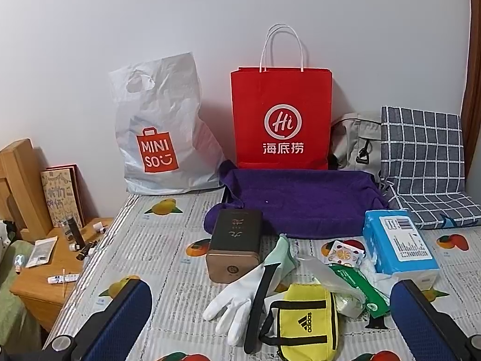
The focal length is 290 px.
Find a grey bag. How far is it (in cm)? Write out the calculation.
Position in the image: (357, 132)
Edges: (355, 170), (356, 112)
Apparent size = sqrt((356 - 355)^2 + (170 - 112)^2) = 58 px
Actual size ≈ 14.4 cm
Distance from the camera = focal length * actual size / apparent size = 290 * 14.4 / 58 = 72.0 cm
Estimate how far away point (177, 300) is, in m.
0.402
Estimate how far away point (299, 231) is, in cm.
52.3
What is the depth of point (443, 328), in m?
0.071
